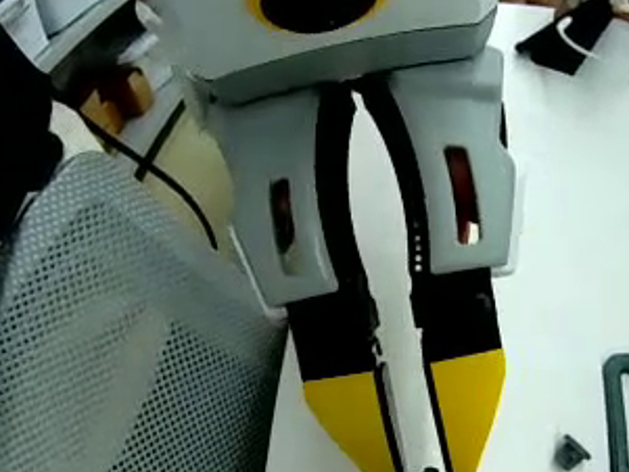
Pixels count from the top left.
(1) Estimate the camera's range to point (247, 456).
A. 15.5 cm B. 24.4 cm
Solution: B.
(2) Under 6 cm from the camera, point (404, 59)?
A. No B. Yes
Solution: A.
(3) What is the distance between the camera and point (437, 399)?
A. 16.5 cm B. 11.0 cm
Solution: B.
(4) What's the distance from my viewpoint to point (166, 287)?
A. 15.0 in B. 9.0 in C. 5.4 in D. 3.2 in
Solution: B.
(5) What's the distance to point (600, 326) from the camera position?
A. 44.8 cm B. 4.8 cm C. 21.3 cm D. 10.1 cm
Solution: C.
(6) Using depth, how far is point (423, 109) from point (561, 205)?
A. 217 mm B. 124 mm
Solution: A.
